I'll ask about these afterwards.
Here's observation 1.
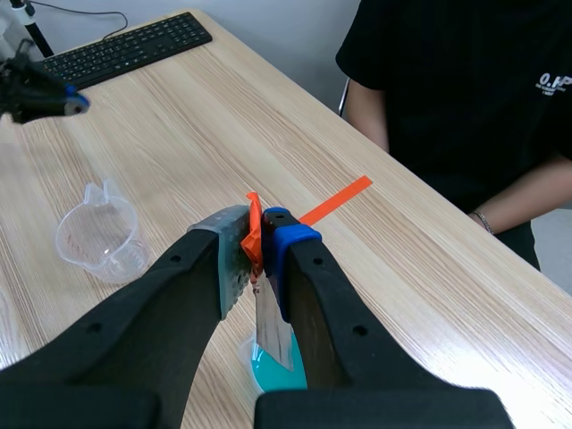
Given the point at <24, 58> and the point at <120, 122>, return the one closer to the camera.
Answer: point at <24, 58>
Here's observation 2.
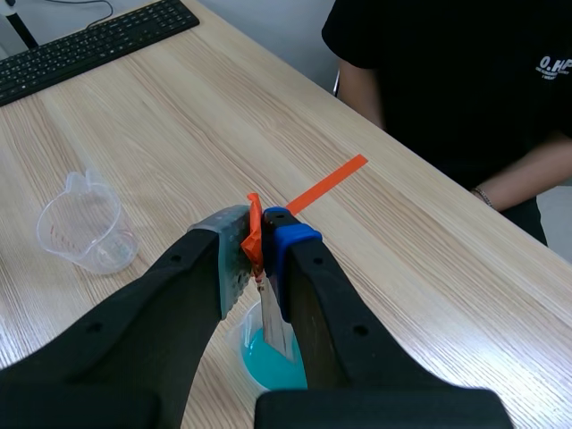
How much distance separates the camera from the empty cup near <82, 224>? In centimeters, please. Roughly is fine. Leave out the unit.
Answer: 45
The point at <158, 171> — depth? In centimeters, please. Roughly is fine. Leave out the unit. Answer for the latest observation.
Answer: 54
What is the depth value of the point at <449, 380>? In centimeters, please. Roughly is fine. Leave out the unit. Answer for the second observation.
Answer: 37
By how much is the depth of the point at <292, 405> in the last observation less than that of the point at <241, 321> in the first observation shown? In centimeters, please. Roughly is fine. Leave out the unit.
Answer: 39
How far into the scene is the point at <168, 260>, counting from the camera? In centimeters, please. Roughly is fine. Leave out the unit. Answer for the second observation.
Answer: 9
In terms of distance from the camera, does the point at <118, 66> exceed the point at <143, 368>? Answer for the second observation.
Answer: yes
